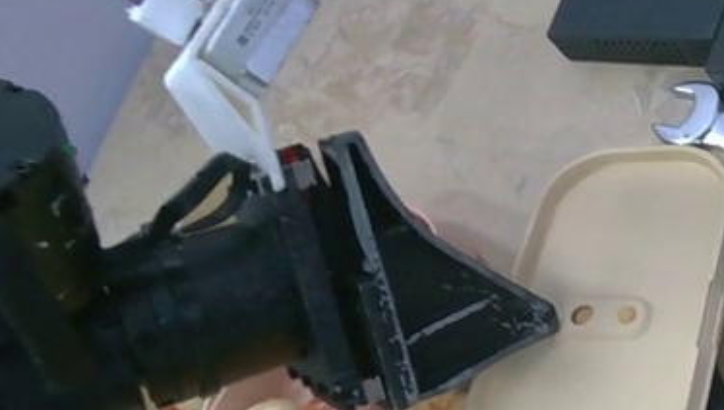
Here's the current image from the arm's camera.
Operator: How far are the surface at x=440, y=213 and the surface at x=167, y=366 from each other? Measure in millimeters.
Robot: 219 mm
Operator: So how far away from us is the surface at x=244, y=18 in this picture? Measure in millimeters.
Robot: 301 mm
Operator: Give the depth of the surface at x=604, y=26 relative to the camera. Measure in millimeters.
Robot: 413 mm
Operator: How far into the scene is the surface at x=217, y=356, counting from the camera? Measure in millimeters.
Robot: 296 mm
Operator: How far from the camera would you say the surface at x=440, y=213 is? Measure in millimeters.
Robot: 477 mm
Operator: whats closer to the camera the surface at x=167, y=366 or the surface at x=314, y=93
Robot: the surface at x=167, y=366
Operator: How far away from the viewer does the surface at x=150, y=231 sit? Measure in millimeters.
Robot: 306 mm
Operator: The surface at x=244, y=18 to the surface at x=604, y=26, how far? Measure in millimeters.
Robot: 195 mm
